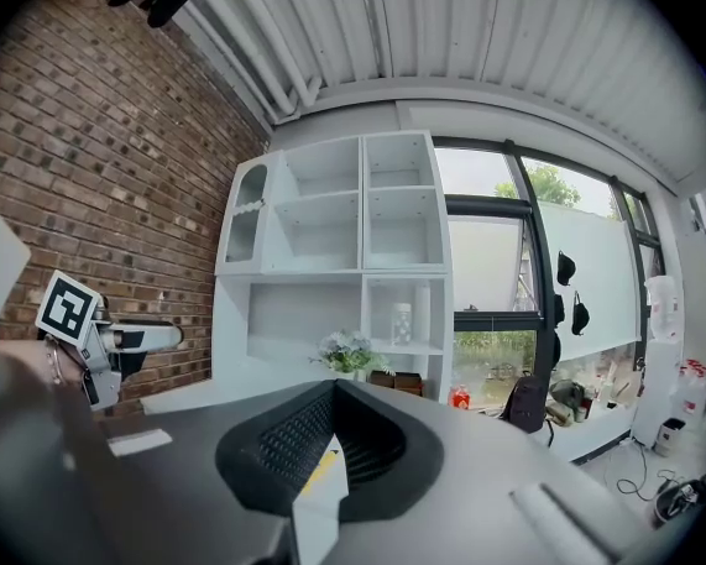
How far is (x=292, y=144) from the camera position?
1247 millimetres

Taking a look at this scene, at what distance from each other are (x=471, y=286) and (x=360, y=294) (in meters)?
0.876

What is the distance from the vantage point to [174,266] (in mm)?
635

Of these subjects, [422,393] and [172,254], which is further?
[172,254]

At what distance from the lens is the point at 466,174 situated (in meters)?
1.329

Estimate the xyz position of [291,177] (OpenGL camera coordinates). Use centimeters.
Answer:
(-32.4, 57.1, -90.0)

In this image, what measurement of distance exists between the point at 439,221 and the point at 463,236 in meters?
0.858

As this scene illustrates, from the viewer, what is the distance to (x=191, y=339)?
0.702 metres

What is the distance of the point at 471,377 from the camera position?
113.2cm

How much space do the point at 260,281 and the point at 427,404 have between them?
97.1 centimetres

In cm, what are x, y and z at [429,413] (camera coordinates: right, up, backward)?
(3.5, -5.7, -6.9)

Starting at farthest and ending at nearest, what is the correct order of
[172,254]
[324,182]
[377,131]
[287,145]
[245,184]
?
1. [287,145]
2. [377,131]
3. [324,182]
4. [245,184]
5. [172,254]

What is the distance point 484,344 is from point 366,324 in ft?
3.541

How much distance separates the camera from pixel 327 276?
2.328ft

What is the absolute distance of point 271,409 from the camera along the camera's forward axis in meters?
0.067

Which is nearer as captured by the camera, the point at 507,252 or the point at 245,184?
the point at 245,184

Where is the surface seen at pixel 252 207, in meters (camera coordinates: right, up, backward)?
(-0.453, 0.351, -0.754)

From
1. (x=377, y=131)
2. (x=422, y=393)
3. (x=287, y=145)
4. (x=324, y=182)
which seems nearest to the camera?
(x=422, y=393)

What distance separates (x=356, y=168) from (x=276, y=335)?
100.9 cm

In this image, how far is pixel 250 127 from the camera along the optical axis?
1.026 metres

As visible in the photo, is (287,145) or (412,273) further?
(287,145)

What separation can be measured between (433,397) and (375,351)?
1.137 feet

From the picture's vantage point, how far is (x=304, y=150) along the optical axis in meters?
0.790
